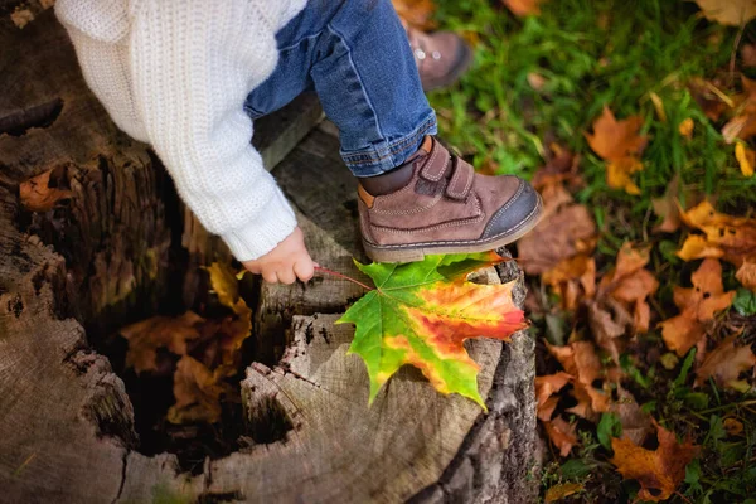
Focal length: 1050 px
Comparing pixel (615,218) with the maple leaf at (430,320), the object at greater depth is pixel (615,218).
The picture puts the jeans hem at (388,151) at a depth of 78.6 cm.
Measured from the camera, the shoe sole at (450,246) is 81.5 cm away.
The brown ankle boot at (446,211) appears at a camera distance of 81.2 cm.
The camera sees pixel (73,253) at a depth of 83.3 cm.
